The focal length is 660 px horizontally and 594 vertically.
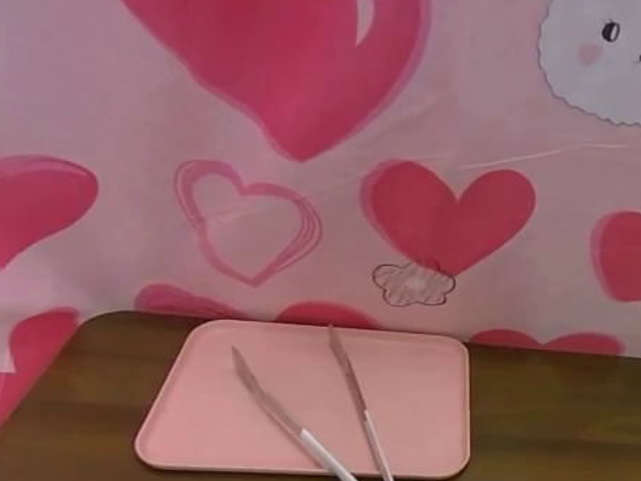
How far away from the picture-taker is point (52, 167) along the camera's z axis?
0.67 m

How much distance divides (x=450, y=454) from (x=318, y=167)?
0.32m

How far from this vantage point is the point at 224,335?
2.488 feet

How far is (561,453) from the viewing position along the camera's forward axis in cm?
62.0

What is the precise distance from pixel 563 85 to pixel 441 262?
0.778ft

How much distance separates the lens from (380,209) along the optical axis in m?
0.65

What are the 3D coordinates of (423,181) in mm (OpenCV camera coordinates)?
(91, -60, 612)

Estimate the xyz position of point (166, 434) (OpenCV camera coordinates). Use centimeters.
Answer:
(-14.0, 20.0, 65.7)

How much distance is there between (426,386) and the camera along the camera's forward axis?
0.69 meters

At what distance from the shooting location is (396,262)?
69.4 centimetres

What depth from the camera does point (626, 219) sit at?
0.59 meters

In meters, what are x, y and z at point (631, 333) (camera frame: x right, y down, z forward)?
(0.354, 0.114, 0.709)

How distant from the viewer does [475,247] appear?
65.9 cm

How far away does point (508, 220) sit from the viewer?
0.62 m
